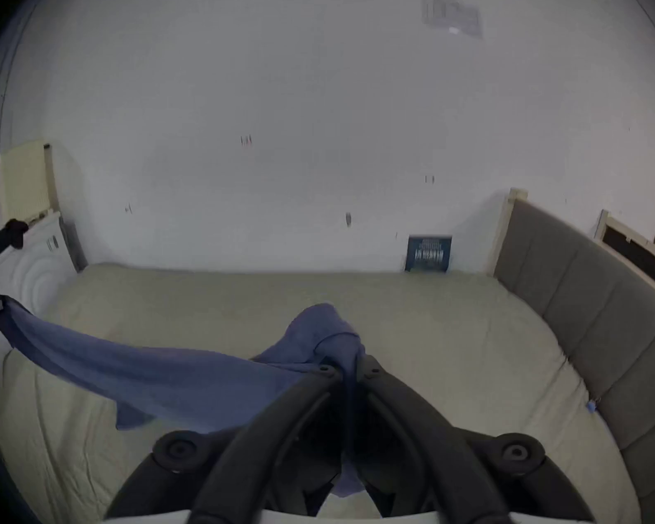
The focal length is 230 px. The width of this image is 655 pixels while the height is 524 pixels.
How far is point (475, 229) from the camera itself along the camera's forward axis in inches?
30.56

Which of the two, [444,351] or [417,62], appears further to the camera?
[417,62]

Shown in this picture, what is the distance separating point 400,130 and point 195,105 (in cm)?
68.3

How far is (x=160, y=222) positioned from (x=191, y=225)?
0.536ft

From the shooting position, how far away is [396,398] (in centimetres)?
7.1

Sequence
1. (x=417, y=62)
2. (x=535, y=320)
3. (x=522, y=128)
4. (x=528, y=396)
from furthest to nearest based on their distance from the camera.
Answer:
(x=522, y=128)
(x=417, y=62)
(x=535, y=320)
(x=528, y=396)

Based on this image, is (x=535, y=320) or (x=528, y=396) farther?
(x=535, y=320)

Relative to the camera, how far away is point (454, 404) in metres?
0.34

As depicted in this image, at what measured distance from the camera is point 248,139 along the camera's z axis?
0.65m

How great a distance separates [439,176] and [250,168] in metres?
0.63

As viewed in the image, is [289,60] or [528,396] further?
[289,60]

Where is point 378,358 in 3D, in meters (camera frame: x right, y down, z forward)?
(0.103, 0.204, 0.456)

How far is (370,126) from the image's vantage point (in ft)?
2.05

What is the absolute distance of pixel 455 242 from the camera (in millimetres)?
809

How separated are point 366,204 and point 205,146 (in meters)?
0.58

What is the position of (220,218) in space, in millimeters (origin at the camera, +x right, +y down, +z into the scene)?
(-394, -154, 792)

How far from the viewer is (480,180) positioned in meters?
0.68

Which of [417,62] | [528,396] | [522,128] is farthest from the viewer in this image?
[522,128]

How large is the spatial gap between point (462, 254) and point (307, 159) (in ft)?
2.25

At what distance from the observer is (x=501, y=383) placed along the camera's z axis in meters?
0.34

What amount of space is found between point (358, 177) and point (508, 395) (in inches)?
28.02

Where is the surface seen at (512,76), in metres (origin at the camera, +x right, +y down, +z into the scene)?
(0.629, -0.660, 0.460)

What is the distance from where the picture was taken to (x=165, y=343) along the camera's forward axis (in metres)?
0.48
